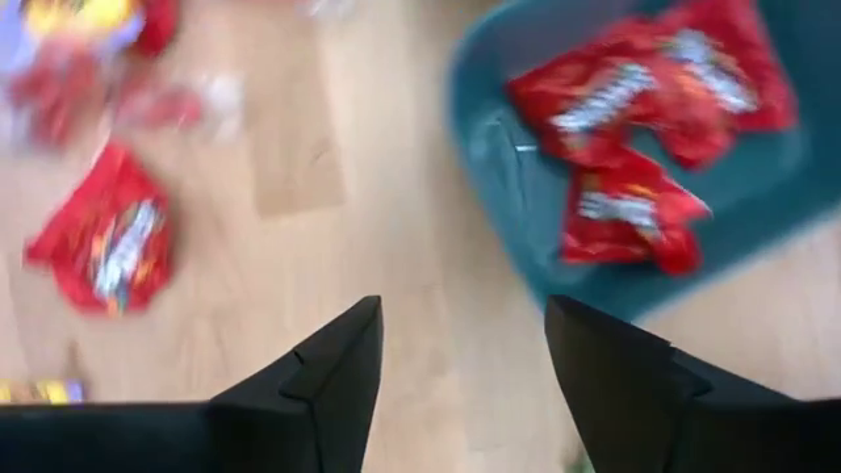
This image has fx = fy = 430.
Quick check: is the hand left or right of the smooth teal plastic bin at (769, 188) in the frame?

Left.

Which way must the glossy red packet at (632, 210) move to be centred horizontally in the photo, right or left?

Left.

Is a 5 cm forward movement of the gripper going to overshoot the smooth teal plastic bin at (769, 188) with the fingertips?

No.

